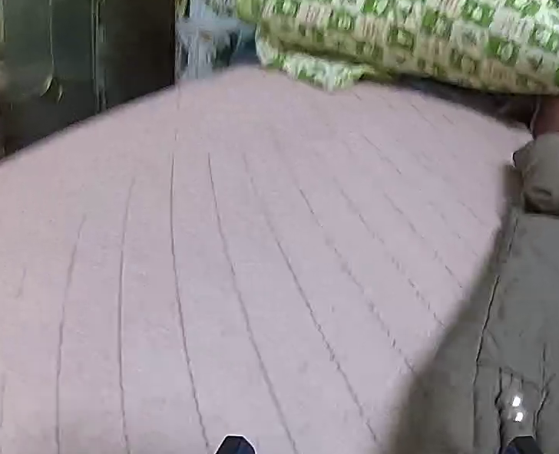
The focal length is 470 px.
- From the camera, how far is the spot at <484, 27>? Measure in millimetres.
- Roughly 548 millimetres from the viewpoint.
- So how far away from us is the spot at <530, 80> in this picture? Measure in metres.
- Depth: 0.553 metres.
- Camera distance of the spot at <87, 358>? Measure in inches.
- It's about 8.7 inches away.
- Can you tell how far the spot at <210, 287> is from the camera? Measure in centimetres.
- I'd say 27.1 centimetres.
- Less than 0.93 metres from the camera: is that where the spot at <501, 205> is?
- yes
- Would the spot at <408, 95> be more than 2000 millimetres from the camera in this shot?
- no
